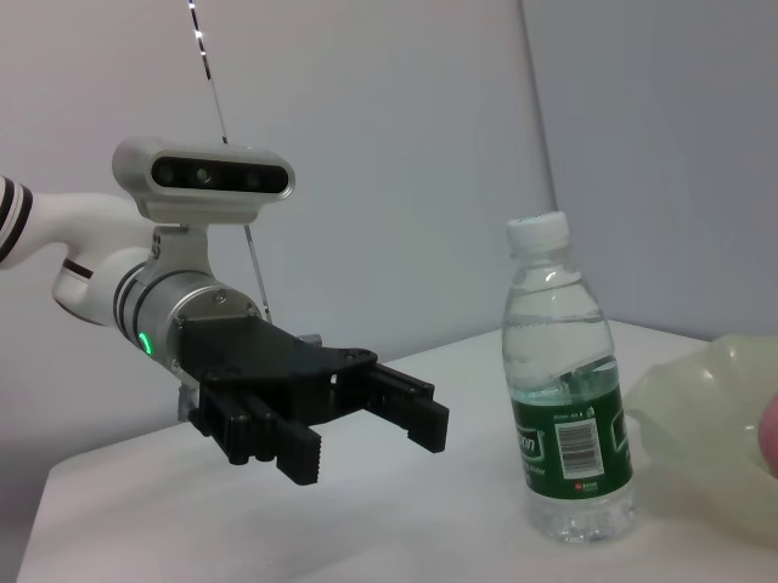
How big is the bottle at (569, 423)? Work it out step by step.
Actual size ≈ 17.6 cm
Edges: (537, 216), (588, 541)
Size in the image = √((588 − 537)² + (541 − 216)²) = 329 px
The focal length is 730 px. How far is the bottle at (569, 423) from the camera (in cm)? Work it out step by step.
Distance = focal length × actual size / size in the image = 730 × 17.6 / 329 = 39.1 cm
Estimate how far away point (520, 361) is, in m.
0.390
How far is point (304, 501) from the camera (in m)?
0.525
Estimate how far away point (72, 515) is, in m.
0.583
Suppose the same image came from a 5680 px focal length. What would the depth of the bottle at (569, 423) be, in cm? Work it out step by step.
Distance = focal length × actual size / size in the image = 5680 × 17.6 / 329 = 303.9 cm
